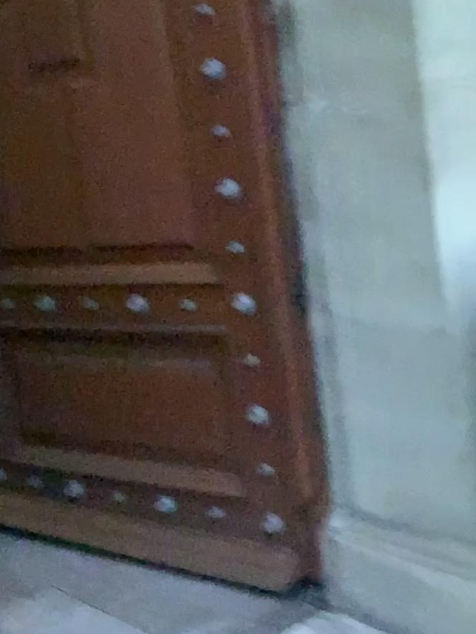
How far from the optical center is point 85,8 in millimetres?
3157

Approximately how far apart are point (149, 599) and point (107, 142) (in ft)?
4.15

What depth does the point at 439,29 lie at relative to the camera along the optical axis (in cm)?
236

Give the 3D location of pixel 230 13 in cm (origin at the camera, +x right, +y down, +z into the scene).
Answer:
(-2, -75, 280)

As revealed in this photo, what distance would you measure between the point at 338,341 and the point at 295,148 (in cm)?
48

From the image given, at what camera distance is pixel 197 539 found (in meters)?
3.28

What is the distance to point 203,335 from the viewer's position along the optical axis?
3.14 meters

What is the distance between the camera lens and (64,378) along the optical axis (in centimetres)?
358

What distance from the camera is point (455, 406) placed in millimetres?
2506

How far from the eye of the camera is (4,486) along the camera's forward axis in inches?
151

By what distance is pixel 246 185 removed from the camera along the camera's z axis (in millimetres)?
2891

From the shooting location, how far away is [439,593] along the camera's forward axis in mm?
2577

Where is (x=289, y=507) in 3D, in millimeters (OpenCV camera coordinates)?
(135, 497, 3035)

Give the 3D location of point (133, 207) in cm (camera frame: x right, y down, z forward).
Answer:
(-29, -31, 321)
